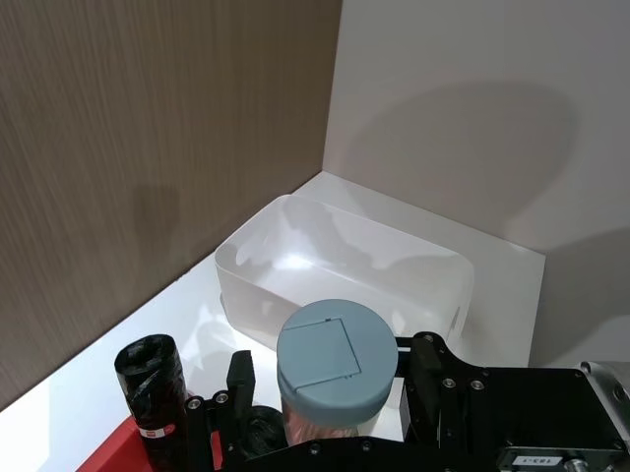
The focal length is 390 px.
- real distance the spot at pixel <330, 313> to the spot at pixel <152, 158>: 368 mm
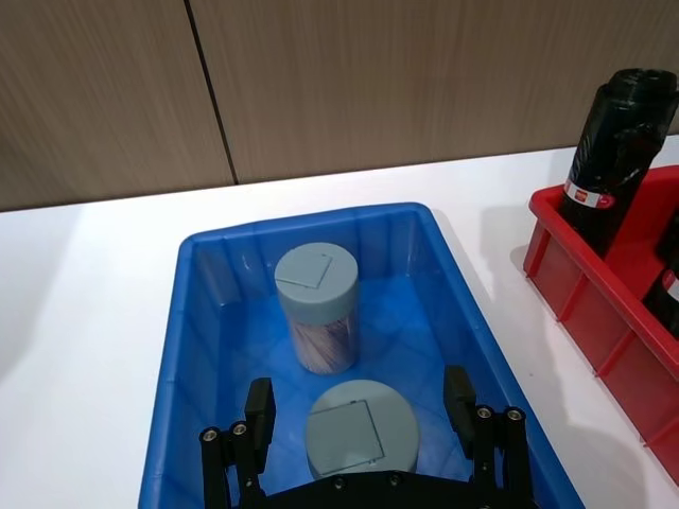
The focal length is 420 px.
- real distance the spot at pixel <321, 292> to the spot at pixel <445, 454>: 120 mm
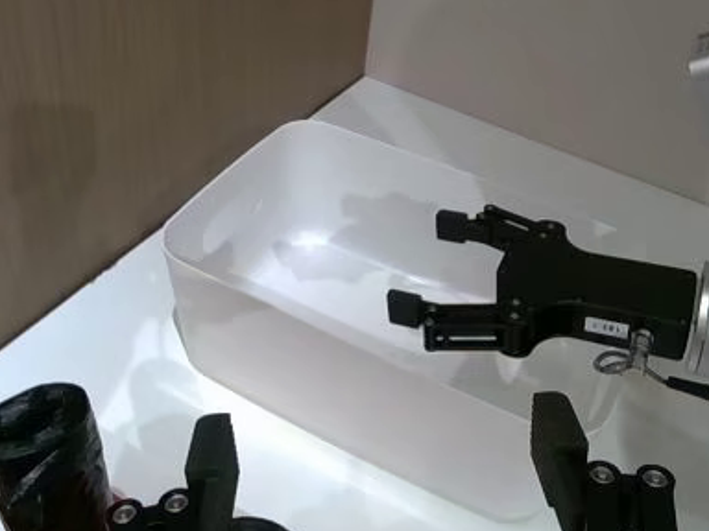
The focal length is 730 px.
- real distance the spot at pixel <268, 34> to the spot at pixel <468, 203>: 254 mm
